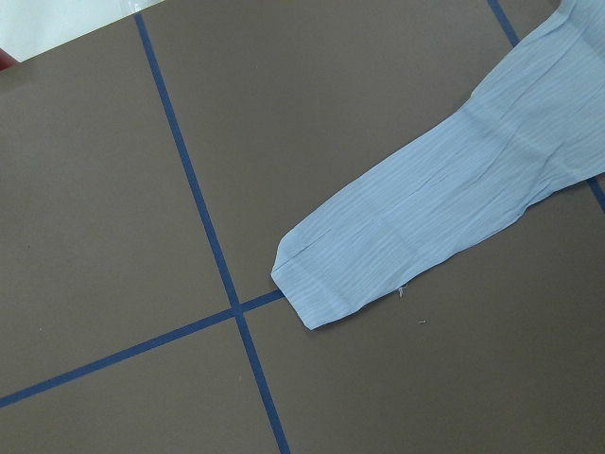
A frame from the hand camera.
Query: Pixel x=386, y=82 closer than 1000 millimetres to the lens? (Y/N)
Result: Y
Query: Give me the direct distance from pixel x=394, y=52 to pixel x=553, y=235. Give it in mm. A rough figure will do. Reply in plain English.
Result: Roughly 268 millimetres.
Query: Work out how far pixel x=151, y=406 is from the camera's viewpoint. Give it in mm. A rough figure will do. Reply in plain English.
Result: 465 millimetres from the camera.
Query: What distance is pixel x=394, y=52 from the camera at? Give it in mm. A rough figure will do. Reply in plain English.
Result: Close to 513 millimetres.
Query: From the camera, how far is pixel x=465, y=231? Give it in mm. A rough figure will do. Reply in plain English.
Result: It's about 465 millimetres away.
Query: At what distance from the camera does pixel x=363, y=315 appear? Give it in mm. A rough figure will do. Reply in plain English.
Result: That's 461 millimetres.
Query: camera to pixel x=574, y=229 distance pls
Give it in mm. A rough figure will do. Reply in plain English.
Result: Looks like 455 millimetres.
